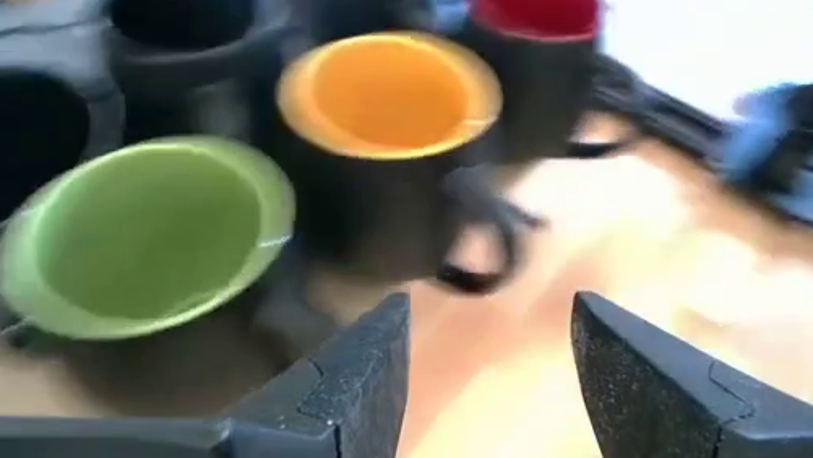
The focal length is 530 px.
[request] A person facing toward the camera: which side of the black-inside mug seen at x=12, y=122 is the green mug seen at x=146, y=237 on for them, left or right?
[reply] Left
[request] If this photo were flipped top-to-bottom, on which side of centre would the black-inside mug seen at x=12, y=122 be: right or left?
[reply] Left
